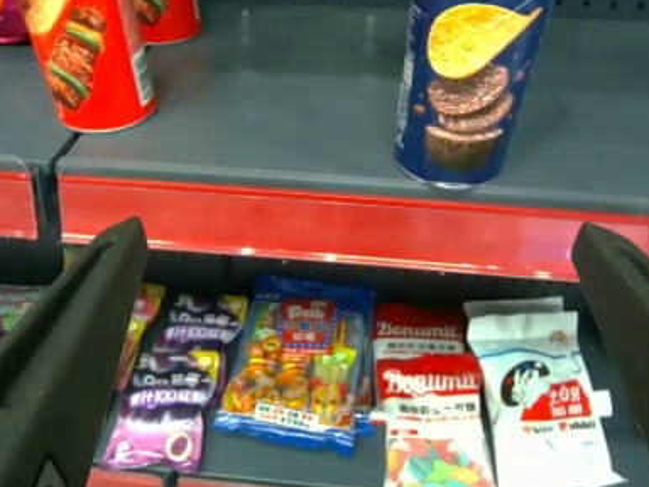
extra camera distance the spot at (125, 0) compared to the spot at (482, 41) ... 69mm
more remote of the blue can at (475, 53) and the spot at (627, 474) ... the spot at (627, 474)
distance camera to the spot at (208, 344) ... 704mm
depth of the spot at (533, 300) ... 721mm
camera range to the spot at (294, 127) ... 365mm
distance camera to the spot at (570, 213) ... 305mm
